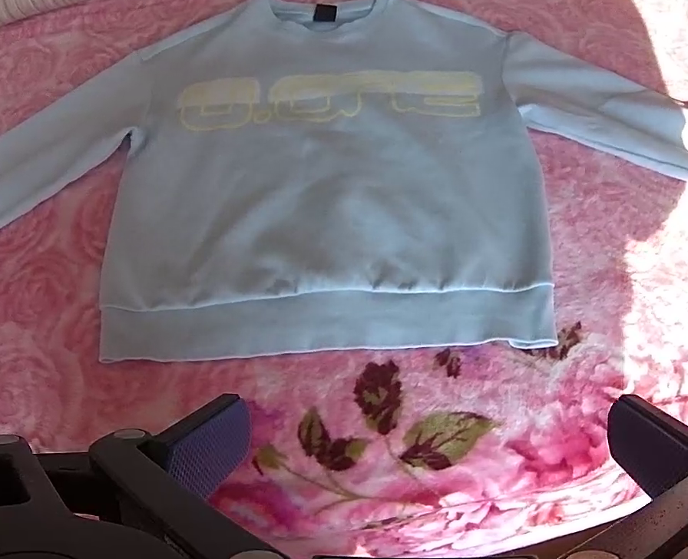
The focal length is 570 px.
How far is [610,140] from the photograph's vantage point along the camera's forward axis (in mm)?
595

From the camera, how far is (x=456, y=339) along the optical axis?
18.90 inches

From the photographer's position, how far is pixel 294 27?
73.8cm

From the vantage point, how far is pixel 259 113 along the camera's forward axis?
65.3cm

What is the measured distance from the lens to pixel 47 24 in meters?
0.793

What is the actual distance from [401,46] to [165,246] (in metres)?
0.400

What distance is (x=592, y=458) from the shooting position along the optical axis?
42.6 cm

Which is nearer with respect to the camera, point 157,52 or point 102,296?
point 102,296

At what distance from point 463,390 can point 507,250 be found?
0.141 metres

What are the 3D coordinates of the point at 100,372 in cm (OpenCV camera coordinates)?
(-22.5, 8.5, 49.1)

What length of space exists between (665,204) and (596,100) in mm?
174

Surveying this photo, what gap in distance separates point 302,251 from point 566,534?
366 millimetres

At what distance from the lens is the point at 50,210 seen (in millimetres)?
594

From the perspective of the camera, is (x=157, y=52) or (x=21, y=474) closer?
(x=21, y=474)

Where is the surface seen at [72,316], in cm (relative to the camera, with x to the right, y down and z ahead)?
(-26.8, 3.8, 52.1)

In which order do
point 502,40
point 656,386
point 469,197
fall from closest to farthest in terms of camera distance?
point 656,386 < point 469,197 < point 502,40

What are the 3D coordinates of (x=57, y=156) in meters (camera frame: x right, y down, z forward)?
(-0.355, -0.146, 0.634)

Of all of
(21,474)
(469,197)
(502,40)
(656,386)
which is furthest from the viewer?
(502,40)

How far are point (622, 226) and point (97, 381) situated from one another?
0.531 meters

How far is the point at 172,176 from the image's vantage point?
23.89 inches

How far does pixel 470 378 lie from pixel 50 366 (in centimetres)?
38.8

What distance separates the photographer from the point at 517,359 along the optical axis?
1.545 ft

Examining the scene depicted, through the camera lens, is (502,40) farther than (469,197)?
Yes
